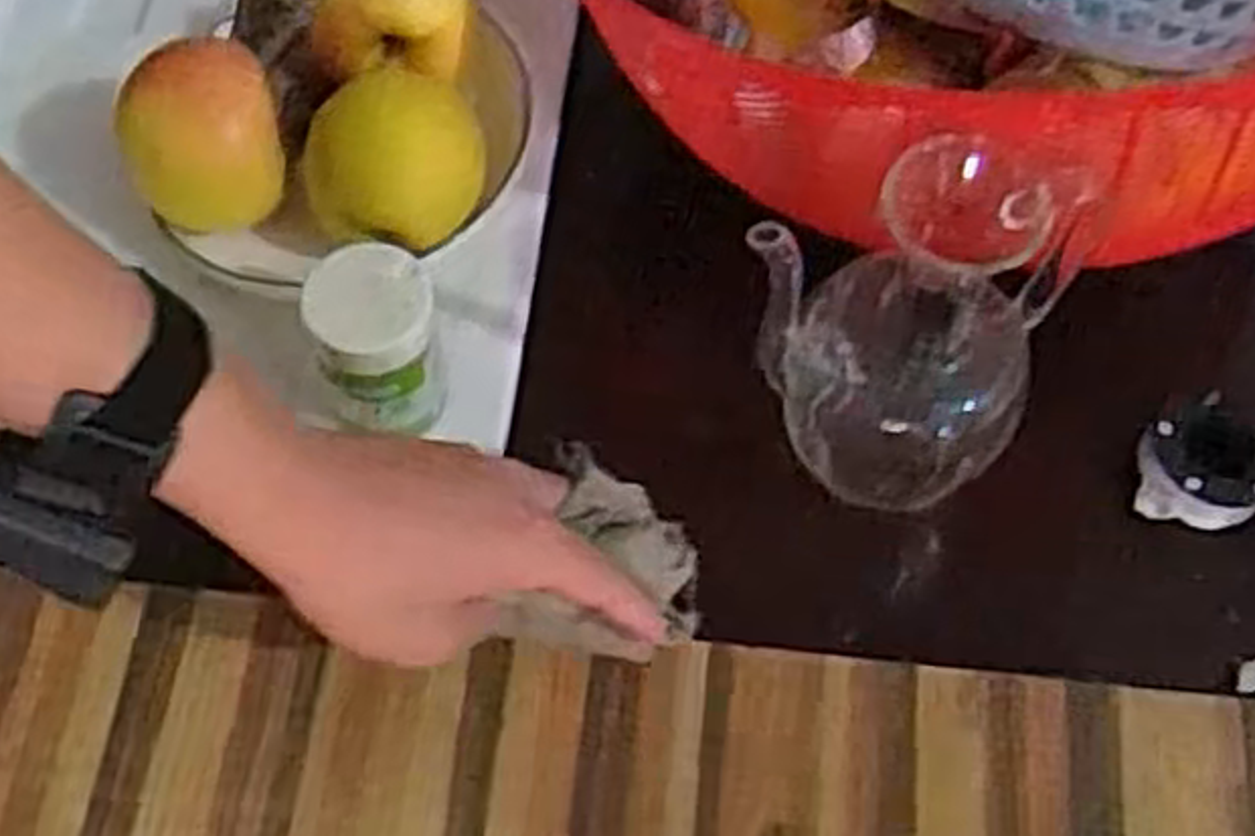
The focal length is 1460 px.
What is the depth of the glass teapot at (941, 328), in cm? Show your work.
Edges: (928, 136), (928, 508)
Real span ≈ 14.0 cm
Span in pixels = 508 − 136 = 372 px
Distance = focal length × real span / span in pixels = 1460 × 14.0 / 372 = 54.9 cm
